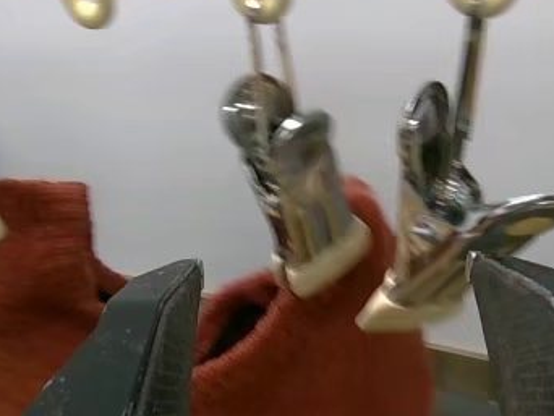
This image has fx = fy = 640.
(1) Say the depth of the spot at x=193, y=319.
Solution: The depth of the spot at x=193, y=319 is 99 millimetres.
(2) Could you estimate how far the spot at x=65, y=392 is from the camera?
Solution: The distance from the camera to the spot at x=65, y=392 comes out to 70 millimetres.
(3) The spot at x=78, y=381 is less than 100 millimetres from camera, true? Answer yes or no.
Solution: yes
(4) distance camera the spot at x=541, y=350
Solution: In this image, the depth of the spot at x=541, y=350 is roughly 81 millimetres.
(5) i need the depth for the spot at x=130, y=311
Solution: Relative to the camera, the spot at x=130, y=311 sits at a depth of 83 millimetres.
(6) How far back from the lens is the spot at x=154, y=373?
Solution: Seen from the camera, the spot at x=154, y=373 lies at a depth of 74 millimetres.
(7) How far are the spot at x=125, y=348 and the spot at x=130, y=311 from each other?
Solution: Going straight from the spot at x=125, y=348 to the spot at x=130, y=311 covers 8 millimetres.
